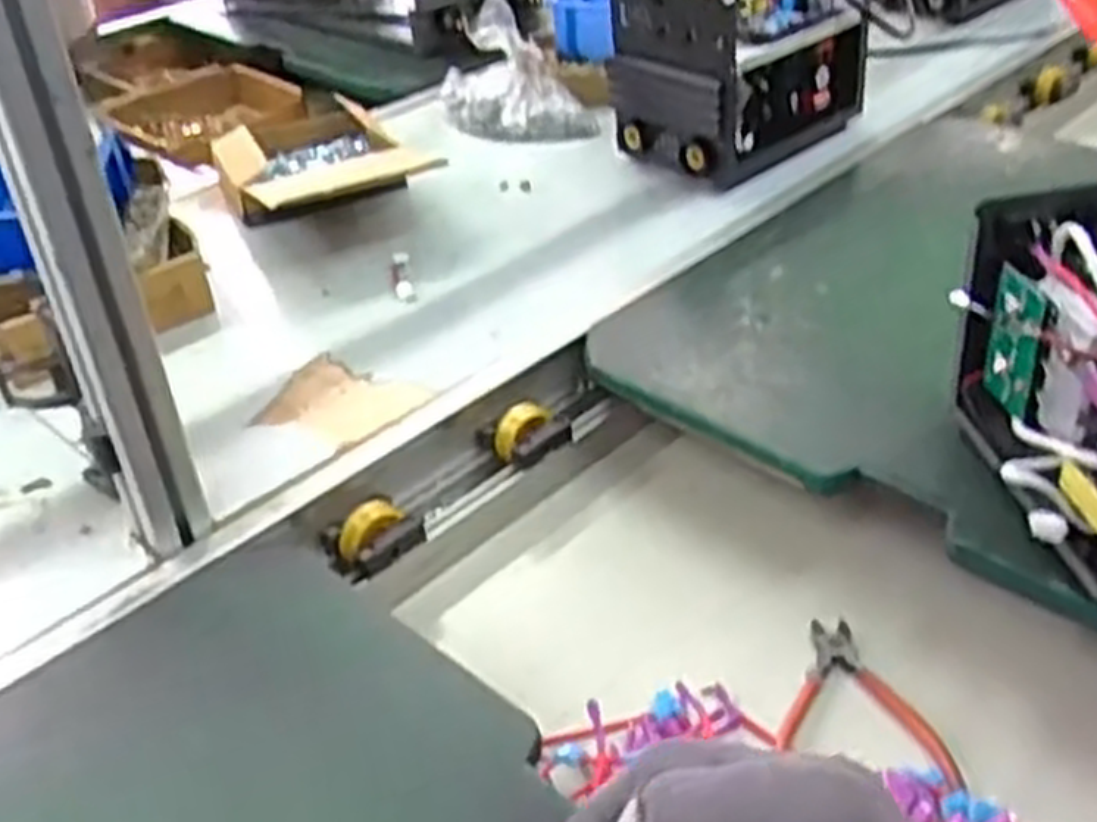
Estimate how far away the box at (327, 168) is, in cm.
116.2
